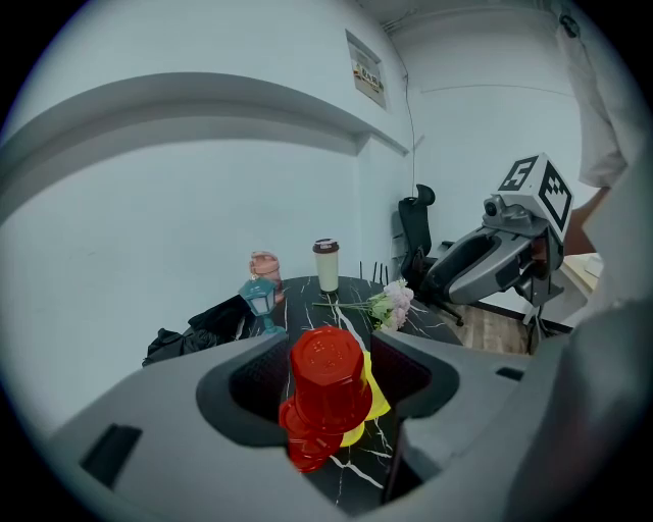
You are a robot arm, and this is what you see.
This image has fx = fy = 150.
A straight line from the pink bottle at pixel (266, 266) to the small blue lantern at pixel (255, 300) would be 199 millimetres long.
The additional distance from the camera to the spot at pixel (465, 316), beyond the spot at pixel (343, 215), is 191 millimetres.
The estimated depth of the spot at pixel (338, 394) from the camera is 86 millimetres.
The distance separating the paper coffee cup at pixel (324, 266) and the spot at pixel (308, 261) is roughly 325 millimetres.
